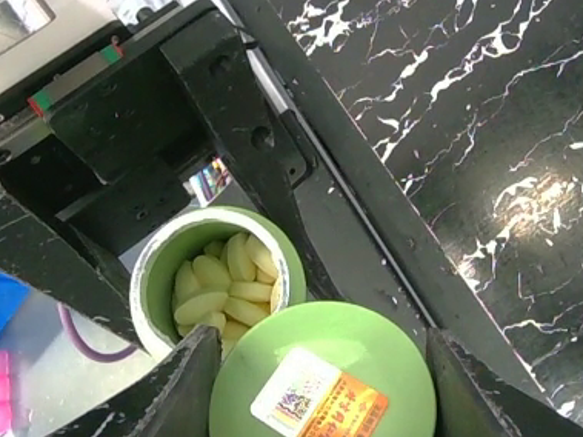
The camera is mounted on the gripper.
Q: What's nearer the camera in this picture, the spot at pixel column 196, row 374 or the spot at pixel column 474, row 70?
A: The spot at pixel column 196, row 374
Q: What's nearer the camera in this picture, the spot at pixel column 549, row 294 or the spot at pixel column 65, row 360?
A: The spot at pixel column 549, row 294
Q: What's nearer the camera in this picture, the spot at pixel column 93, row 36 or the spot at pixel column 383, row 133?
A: The spot at pixel column 93, row 36
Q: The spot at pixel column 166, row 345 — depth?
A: 0.168m
